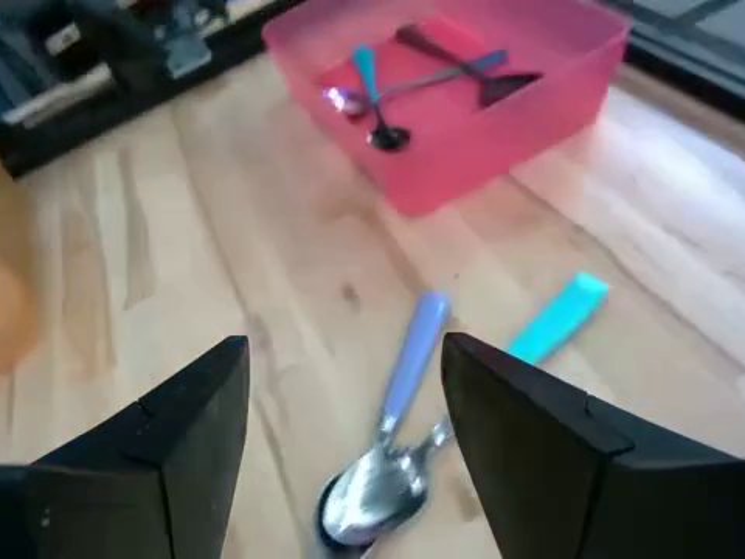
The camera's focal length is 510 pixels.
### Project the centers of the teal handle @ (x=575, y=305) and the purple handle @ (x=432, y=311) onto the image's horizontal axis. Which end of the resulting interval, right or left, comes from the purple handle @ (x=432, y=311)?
Left.

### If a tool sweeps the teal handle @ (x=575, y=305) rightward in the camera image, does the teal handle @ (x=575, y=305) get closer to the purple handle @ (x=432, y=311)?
No.

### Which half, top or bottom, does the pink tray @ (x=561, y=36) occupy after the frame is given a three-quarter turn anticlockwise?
Bottom.

